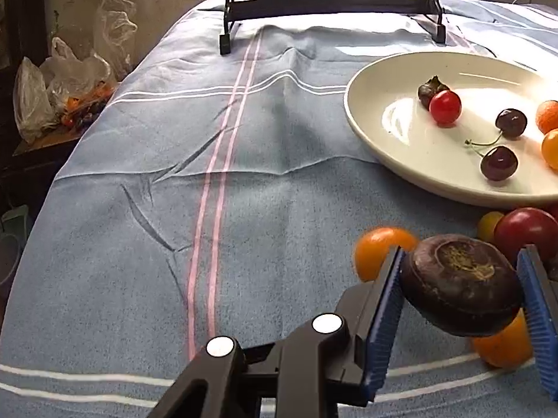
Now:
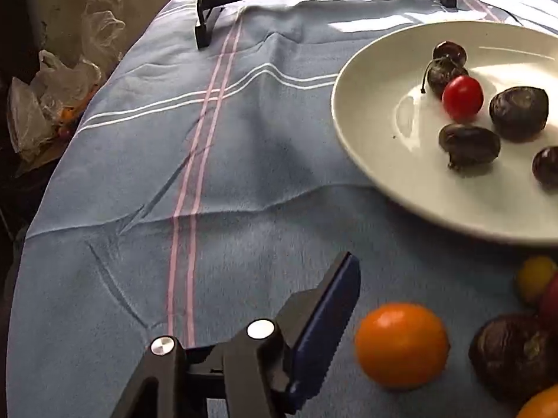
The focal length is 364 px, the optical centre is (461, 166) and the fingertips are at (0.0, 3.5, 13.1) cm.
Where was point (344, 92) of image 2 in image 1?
[353, 96]
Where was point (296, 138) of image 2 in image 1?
[313, 126]
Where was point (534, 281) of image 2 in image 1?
[487, 228]
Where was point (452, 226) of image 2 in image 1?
[432, 188]
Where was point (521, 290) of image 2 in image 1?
[479, 236]
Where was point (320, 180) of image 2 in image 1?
[332, 153]
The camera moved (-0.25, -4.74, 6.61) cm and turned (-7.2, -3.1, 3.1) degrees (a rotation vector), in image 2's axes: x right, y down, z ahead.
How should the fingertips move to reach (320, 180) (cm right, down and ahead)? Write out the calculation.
Match in image 1: (332, 153)
Lens distortion: small
Without the rotation = (332, 153) rotated by (7.2, 3.1, -3.1) degrees = (351, 114)
Parallax in y = 114 - 180 = -66 px
Pixels from centre = 114 - 166 = -52 px
Depth = (focal length * move down - pixels from centre * move ahead) / parallax = (364 * (-4.74) - (-52) * 6.61) / (-66) = (-1725.36 - (-343.72)) / (-66) = -1381.64 / (-66) = 20.9 cm
Right of the camera ≈ -8.5 cm
Down from the camera ≈ 0.8 cm
From the fingertips = (right, down, depth) - fingertips = (-8.5, 0.8, 20.9) - (0.0, 3.5, 13.1) = (-8.5, -2.7, 7.8) cm
Between the fingers? no
